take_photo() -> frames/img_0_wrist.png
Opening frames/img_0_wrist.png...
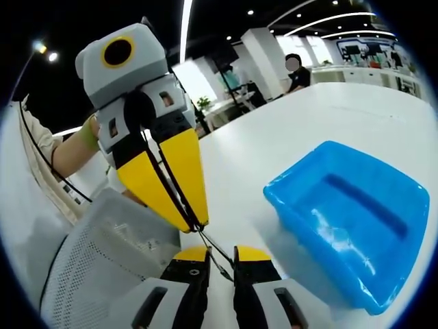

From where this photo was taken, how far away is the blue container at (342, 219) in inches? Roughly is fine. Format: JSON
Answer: {"answer_in": 4}
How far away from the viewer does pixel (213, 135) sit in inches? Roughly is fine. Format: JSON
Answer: {"answer_in": 26}
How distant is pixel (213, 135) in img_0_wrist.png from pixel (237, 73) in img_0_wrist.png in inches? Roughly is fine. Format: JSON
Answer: {"answer_in": 54}
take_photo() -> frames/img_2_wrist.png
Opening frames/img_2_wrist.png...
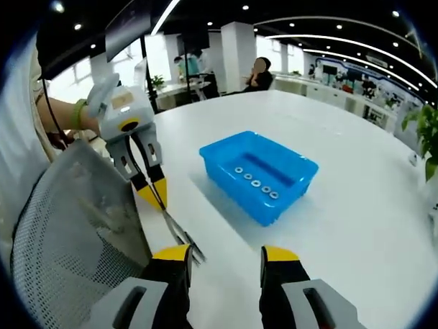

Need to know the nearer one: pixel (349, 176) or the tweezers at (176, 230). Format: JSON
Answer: {"answer": "tweezers at (176, 230)"}
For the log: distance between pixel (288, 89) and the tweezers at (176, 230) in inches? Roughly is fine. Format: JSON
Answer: {"answer_in": 147}
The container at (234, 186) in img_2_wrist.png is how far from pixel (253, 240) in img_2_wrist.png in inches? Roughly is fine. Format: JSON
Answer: {"answer_in": 3}
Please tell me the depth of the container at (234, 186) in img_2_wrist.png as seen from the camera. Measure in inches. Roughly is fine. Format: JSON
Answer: {"answer_in": 8}
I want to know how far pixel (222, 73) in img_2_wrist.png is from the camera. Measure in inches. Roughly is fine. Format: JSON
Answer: {"answer_in": 154}
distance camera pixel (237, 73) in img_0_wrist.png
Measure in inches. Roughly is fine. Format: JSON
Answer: {"answer_in": 58}
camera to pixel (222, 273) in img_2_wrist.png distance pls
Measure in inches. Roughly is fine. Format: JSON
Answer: {"answer_in": 6}
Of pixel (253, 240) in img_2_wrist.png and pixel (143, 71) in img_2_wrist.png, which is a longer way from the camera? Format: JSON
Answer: {"answer": "pixel (143, 71) in img_2_wrist.png"}
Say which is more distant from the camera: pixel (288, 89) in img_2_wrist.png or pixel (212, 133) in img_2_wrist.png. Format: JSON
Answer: {"answer": "pixel (288, 89) in img_2_wrist.png"}
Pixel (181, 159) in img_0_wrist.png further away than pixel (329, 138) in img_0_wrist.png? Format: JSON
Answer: {"answer": false}
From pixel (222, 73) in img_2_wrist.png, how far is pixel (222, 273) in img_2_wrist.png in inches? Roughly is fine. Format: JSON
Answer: {"answer_in": 185}
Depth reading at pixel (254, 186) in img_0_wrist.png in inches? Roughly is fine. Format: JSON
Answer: {"answer_in": 10}
